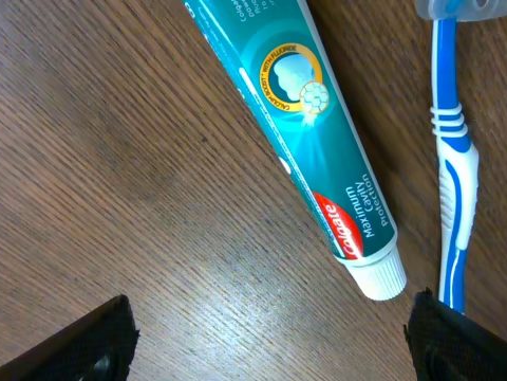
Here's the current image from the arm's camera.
<question>Where does the teal toothpaste tube sit relative to the end effector, in its frame, along all three axes?
A. left by 0.1 inches, up by 2.8 inches, forward by 0.6 inches B. left by 0.1 inches, down by 2.8 inches, forward by 0.6 inches</question>
<answer>A</answer>
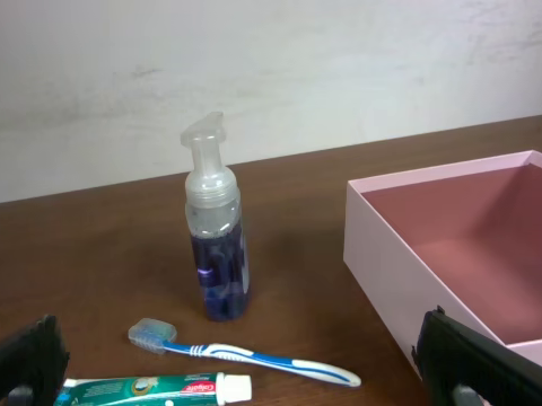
<question>Where does the blue-white toothbrush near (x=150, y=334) sit relative to the end effector, in its frame, along all three axes?
A. right by 3.1 inches, up by 6.4 inches, forward by 6.2 inches B. left by 3.1 inches, down by 6.4 inches, forward by 6.2 inches C. left by 3.1 inches, up by 6.4 inches, forward by 6.2 inches D. right by 3.1 inches, down by 6.4 inches, forward by 6.2 inches</question>
<answer>B</answer>
